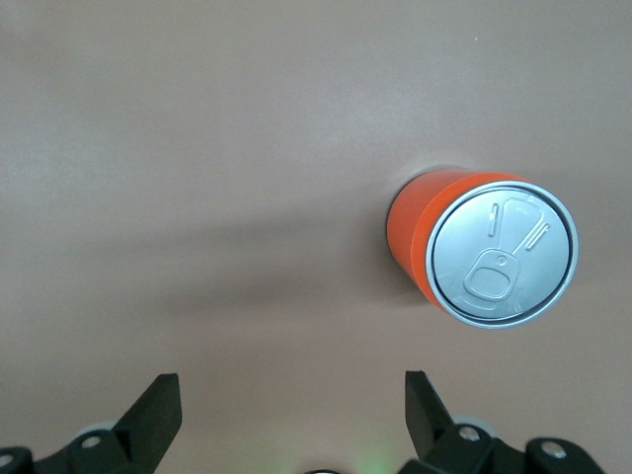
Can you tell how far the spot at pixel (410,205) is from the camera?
about 51.2 cm
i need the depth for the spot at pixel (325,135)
about 59.2 cm
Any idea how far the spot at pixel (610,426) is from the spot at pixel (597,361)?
about 13.2 cm
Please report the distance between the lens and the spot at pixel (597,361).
about 66.0 cm
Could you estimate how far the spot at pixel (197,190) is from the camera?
about 61.5 cm
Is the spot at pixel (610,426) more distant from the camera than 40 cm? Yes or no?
yes
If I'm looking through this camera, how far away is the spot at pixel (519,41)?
about 55.7 cm
